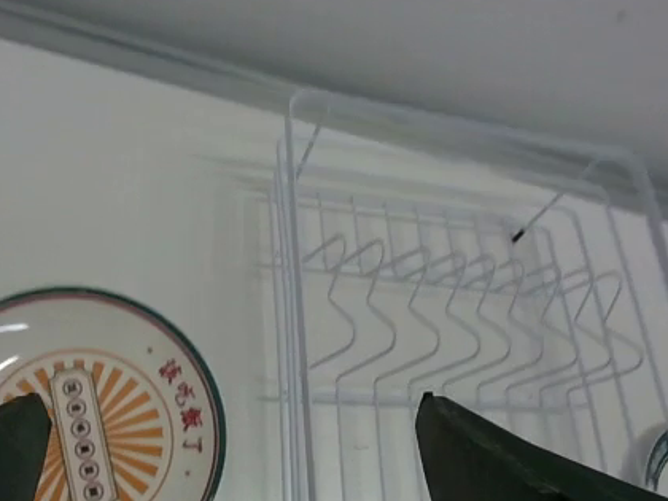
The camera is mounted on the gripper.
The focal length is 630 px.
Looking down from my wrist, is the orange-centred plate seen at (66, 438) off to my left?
Yes.
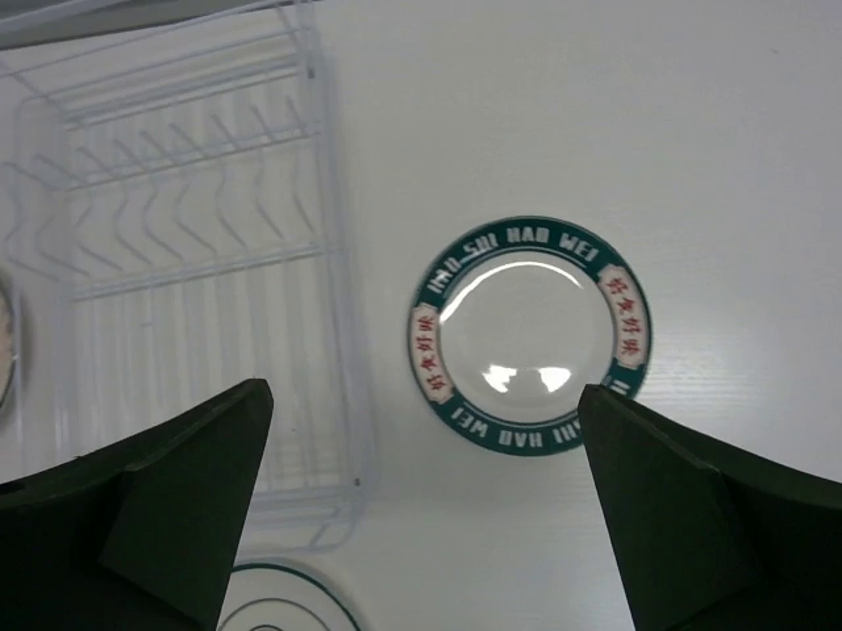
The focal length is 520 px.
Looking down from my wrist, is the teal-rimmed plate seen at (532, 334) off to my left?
No.
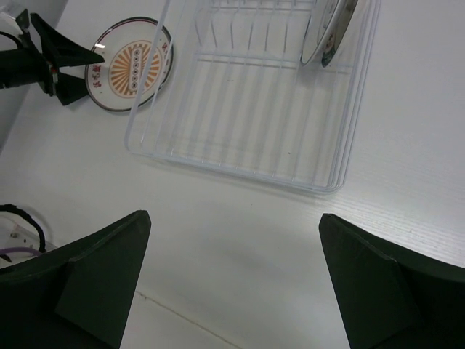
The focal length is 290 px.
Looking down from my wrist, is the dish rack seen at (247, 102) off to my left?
No.
